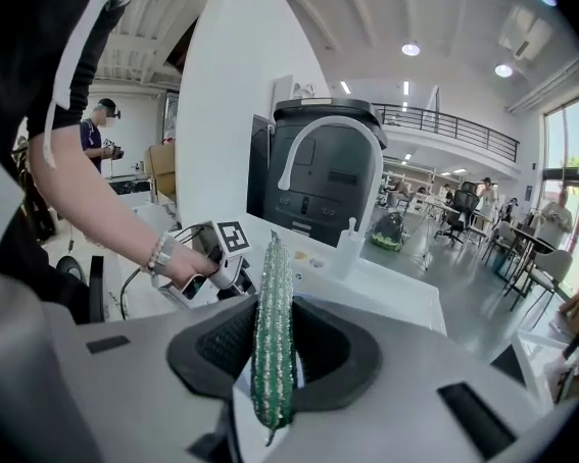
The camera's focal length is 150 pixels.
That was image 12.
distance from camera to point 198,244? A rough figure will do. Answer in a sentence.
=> The camera is separated from point 198,244 by 25 centimetres.
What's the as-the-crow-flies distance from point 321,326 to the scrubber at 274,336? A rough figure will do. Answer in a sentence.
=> In the real scene, point 321,326 and the scrubber at 274,336 are separated by 3 centimetres, point to point.
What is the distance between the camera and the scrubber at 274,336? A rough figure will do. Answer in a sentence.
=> The scrubber at 274,336 appears at a camera distance of 8 centimetres.
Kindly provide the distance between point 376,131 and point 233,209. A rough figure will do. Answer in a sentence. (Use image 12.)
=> The 3D distance between point 376,131 and point 233,209 comes to 72 centimetres.
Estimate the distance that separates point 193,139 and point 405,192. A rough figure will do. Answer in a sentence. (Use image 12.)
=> The vector from point 193,139 to point 405,192 has a length of 603 centimetres.
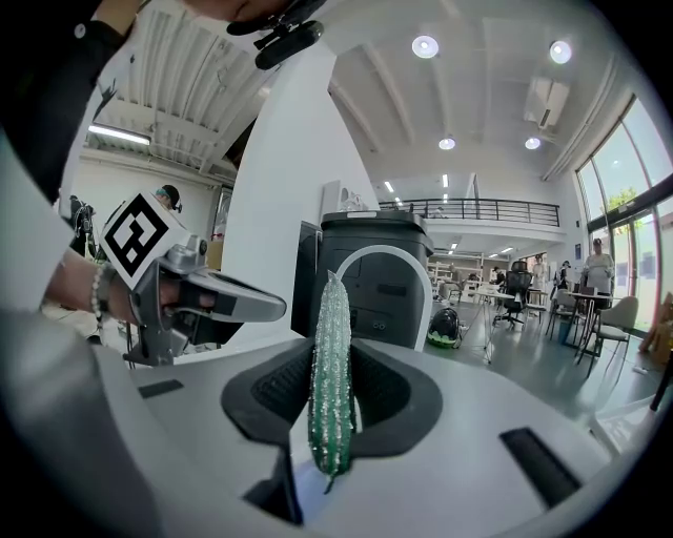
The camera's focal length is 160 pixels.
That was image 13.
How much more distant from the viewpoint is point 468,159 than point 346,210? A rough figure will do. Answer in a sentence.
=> Depth-wise, point 468,159 exceeds point 346,210 by 311 centimetres.
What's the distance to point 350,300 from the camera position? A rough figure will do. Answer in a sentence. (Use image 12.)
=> The range from the camera to point 350,300 is 34 centimetres.
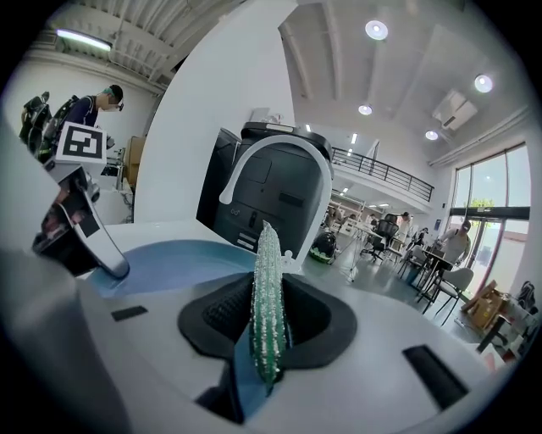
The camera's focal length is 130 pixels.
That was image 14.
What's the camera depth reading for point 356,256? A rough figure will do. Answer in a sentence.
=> Point 356,256 lies at roughly 261 centimetres from the camera.
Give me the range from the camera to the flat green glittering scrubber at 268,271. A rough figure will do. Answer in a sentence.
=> The depth of the flat green glittering scrubber at 268,271 is 9 centimetres.
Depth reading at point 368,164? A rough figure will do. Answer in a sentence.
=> The estimated depth of point 368,164 from the camera is 466 centimetres.
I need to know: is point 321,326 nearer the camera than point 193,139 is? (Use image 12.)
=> Yep
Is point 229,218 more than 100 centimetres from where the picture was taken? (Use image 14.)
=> Nope
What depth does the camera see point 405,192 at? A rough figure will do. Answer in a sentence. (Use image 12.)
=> From the look of it, point 405,192 is 450 centimetres from the camera.
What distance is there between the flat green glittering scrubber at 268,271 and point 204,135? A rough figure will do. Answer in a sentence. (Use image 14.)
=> The 3D distance between the flat green glittering scrubber at 268,271 and point 204,135 comes to 60 centimetres.
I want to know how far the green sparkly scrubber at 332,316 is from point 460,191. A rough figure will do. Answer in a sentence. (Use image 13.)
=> In the real scene, the green sparkly scrubber at 332,316 and point 460,191 are separated by 690 centimetres, point to point.
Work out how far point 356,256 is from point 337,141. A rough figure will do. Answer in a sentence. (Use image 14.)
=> Going straight from point 356,256 to point 337,141 covers 505 centimetres.
